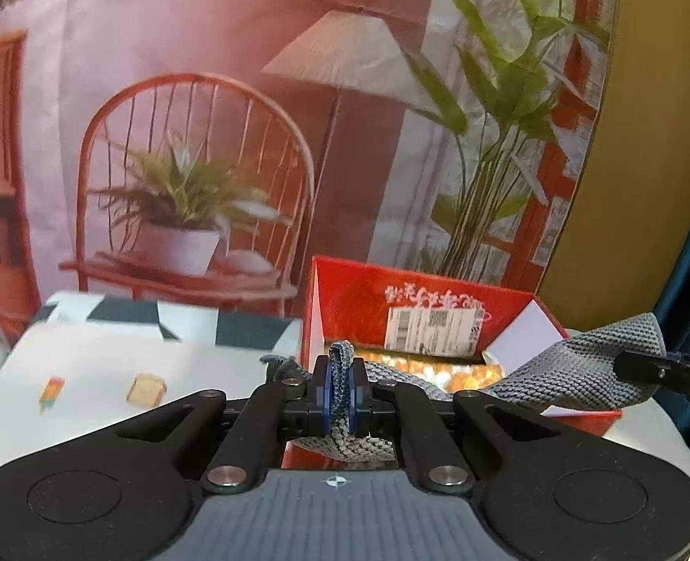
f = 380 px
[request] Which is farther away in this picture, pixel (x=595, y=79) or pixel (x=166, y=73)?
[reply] pixel (x=595, y=79)
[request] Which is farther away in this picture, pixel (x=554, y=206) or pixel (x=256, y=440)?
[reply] pixel (x=554, y=206)
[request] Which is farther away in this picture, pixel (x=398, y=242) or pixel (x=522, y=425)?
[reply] pixel (x=398, y=242)
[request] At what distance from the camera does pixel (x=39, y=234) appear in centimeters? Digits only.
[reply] 52.7
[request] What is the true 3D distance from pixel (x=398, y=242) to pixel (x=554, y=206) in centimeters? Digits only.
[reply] 32.7
